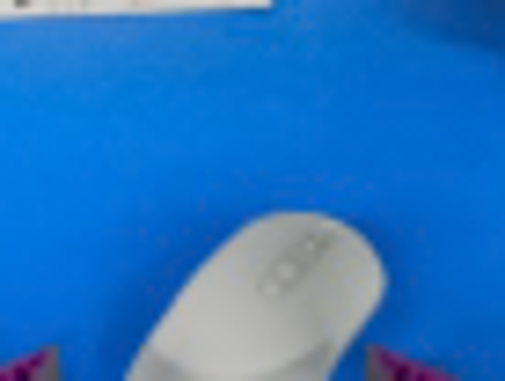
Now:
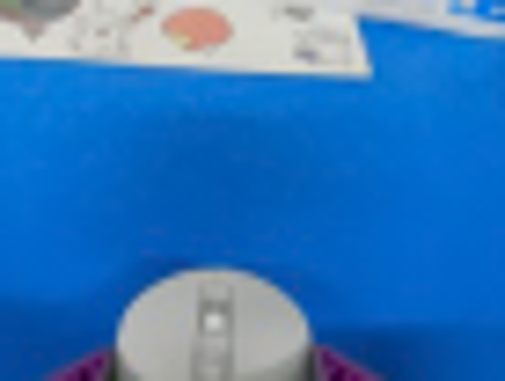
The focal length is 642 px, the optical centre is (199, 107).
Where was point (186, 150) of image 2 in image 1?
[129, 60]
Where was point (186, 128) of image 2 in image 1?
[130, 47]
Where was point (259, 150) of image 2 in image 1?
[183, 56]
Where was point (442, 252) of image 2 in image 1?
[323, 108]
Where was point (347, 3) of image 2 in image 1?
out of view
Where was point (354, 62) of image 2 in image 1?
out of view
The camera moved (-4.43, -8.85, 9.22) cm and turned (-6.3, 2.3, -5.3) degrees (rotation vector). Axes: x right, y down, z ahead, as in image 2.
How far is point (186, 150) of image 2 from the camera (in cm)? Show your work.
Same point in image 1: (129, 60)
Lens distortion: small
Corrected for the turn = (129, 60) rotated by (6.3, -2.3, 5.3) degrees = (110, -20)
Parallax in y = -20 - 150 = -170 px
Pixels from centre = -20 - 107 = -127 px
Depth = (focal length * move down - pixels from centre * move ahead) / parallax = (642 * (-8.85) - (-127) * 9.22) / (-170) = (-5681.7 - (-1170.94)) / (-170) = -4510.76 / (-170) = 26.5 cm
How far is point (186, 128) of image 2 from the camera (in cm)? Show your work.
Same point in image 1: (130, 47)
Lens distortion: small
Corrected for the turn = (130, 47) rotated by (6.3, -2.3, 5.3) degrees = (112, -33)
Parallax in y = -33 - 128 = -161 px
Pixels from centre = -33 - 107 = -140 px
Depth = (focal length * move down - pixels from centre * move ahead) / parallax = (642 * (-8.85) - (-140) * 9.22) / (-161) = (-5681.7 - (-1290.8)) / (-161) = -4390.9 / (-161) = 27.3 cm
